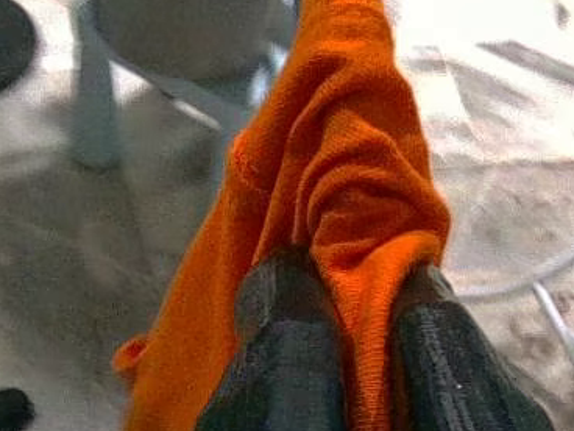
> Range to pixel 356,191? Give it in millimeters.
84
> Distance of pixel 478,222 from the lens? Give it in millimeters.
1122
> Pixel 72,197 — depth? Give it in millimeters.
999
> Which is closer to the camera if you compare pixel 95,152 and pixel 297,247?
pixel 297,247
> If I'm looking through this camera, how far away is pixel 342,146? Give it in millimeters.
87
> How far is pixel 534,214 from where the picture was taken? Give it in millimeters.
1158
